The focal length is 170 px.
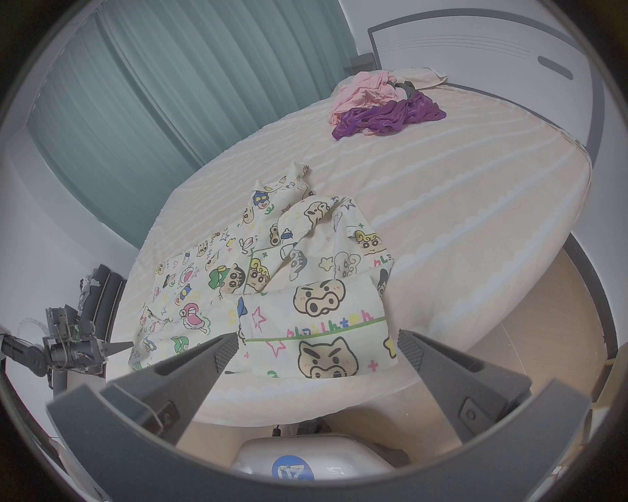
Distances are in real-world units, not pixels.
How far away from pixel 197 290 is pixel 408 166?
46.8 cm

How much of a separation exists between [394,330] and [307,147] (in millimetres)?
526

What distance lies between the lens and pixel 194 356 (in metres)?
0.05

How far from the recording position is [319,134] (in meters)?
0.52

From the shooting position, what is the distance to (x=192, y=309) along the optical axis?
0.868 feet

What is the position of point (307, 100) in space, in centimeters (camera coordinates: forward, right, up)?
(117.8, -4.8, 131.5)

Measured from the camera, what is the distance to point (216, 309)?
22.6 cm

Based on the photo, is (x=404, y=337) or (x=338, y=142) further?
(x=338, y=142)

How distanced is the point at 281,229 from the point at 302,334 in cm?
16.3

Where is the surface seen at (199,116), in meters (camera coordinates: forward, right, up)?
(1.003, -0.942, 1.116)

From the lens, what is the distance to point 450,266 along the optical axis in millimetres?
160

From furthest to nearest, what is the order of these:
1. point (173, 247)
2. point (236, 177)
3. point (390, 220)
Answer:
point (236, 177)
point (173, 247)
point (390, 220)

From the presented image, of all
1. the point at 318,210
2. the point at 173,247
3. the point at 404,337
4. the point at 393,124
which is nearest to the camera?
the point at 404,337

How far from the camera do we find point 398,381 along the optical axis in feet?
0.43

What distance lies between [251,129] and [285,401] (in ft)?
5.62

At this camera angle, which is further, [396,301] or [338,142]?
[338,142]

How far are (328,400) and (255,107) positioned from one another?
1736 mm

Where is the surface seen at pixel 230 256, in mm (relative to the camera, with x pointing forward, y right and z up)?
(302, -157, -9)

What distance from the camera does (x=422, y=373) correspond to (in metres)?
0.06

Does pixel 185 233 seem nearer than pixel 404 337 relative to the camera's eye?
No

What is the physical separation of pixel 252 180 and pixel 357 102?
0.45 m

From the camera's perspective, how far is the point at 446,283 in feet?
0.50

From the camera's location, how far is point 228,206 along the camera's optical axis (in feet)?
1.47
